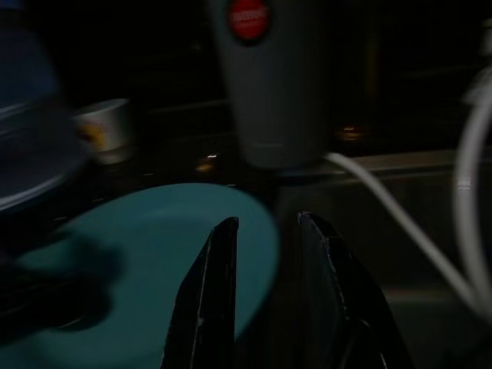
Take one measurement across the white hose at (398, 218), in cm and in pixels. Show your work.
Actual size ≈ 20.6 cm
Opposite edges: (335, 153), (481, 303)
Size in the image = √((481 - 335)² + (303 - 153)²) = 209 px
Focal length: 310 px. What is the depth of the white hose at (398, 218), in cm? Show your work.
Distance = focal length · actual size / size in the image = 310 · 20.6 / 209 = 30.6 cm
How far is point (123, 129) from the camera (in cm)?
46.0
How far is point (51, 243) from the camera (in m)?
0.274
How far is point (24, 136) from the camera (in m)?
0.396
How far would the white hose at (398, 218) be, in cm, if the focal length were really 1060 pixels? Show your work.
Distance = focal length · actual size / size in the image = 1060 · 20.6 / 209 = 104.5 cm
